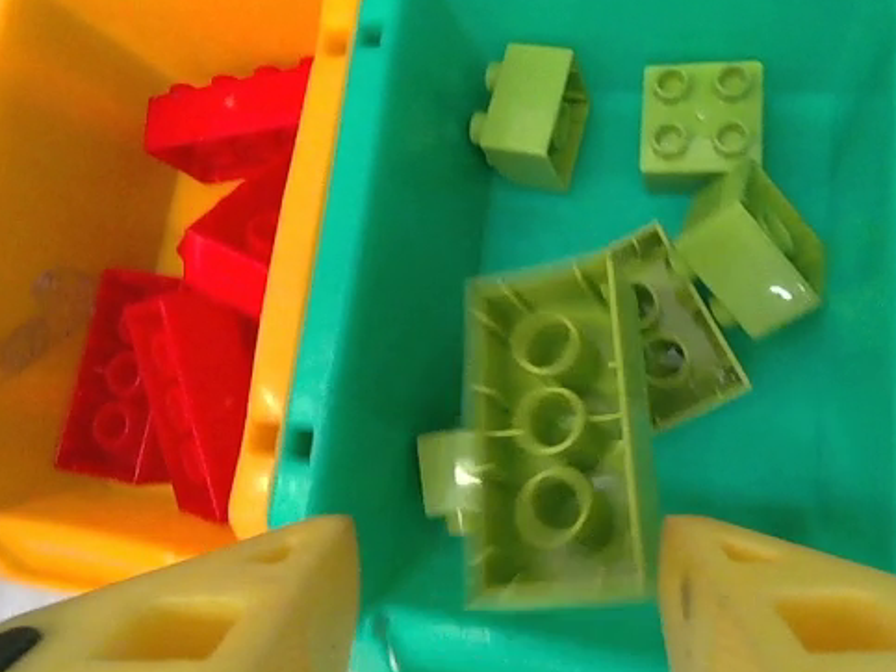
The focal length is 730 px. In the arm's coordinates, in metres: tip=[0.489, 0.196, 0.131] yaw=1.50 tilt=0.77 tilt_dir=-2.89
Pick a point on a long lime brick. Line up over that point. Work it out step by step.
Long lime brick: at (551, 455)
Going straight down, the gripper lands at: (589, 527)
Error right in the picture ≈ -0.008 m
Error up in the picture ≈ 0.014 m
Picture right, in the arm's axes = (cos(yaw), sin(yaw)) = (cos(1.50), sin(1.50)) = (0.071, 0.997)
Picture up, in the arm's axes = (-sin(yaw), cos(yaw)) = (-0.997, 0.071)
Move = error right × picture right + error up × picture up = -0.008 × (0.071, 0.997) + 0.014 × (-0.997, 0.071) = (-0.015, -0.007) m
Goal = tip + move = (0.489, 0.196) + (-0.015, -0.007) = (0.474, 0.189) m
Length of the move = √((-0.015)² + (-0.007)²) = 0.017 m
Lined up already (within 0.02 m)? 0.017 < 0.02, so yes
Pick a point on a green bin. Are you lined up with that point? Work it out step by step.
Green bin: at (839, 10)
Going straight down, the gripper lands at: (589, 527)
Error right in the picture ≈ 0.059 m
Error up in the picture ≈ 0.111 m
Picture right, in the arm's axes = (cos(yaw), sin(yaw)) = (cos(1.50), sin(1.50)) = (0.071, 0.997)
Picture up, in the arm's axes = (-sin(yaw), cos(yaw)) = (-0.997, 0.071)
Move = error right × picture right + error up × picture up = 0.059 × (0.071, 0.997) + 0.111 × (-0.997, 0.071) = (-0.106, 0.067) m
Goal = tip + move = (0.489, 0.196) + (-0.106, 0.067) = (0.383, 0.263) m
Length of the move = √((-0.106)² + 0.067²) = 0.125 m
Lined up (within 0.02 m)? 0.125 ≥ 0.02, so no
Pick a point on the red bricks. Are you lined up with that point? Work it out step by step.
Red bricks: at (190, 362)
Going straight down, the gripper lands at: (589, 527)
Error right in the picture ≈ -0.109 m
Error up in the picture ≈ 0.040 m
Picture right, in the arm's axes = (cos(yaw), sin(yaw)) = (cos(1.50), sin(1.50)) = (0.071, 0.997)
Picture up, in the arm's axes = (-sin(yaw), cos(yaw)) = (-0.997, 0.071)
Move = error right × picture right + error up × picture up = -0.109 × (0.071, 0.997) + 0.040 × (-0.997, 0.071) = (-0.048, -0.106) m
Goal = tip + move = (0.489, 0.196) + (-0.048, -0.106) = (0.441, 0.090) m
Length of the move = √((-0.048)² + (-0.106)²) = 0.116 m
Lined up (within 0.02 m)? 0.116 ≥ 0.02, so no
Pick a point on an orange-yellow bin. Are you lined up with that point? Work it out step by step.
Orange-yellow bin: at (23, 195)
Going straight down, the gripper lands at: (589, 527)
Error right in the picture ≈ -0.157 m
Error up in the picture ≈ 0.087 m
Picture right, in the arm's axes = (cos(yaw), sin(yaw)) = (cos(1.50), sin(1.50)) = (0.071, 0.997)
Picture up, in the arm's axes = (-sin(yaw), cos(yaw)) = (-0.997, 0.071)
Move = error right × picture right + error up × picture up = -0.157 × (0.071, 0.997) + 0.087 × (-0.997, 0.071) = (-0.098, -0.150) m
Goal = tip + move = (0.489, 0.196) + (-0.098, -0.150) = (0.391, 0.046) m
Length of the move = √((-0.098)² + (-0.150)²) = 0.179 m
Lined up (within 0.02 m)? 0.179 ≥ 0.02, so no
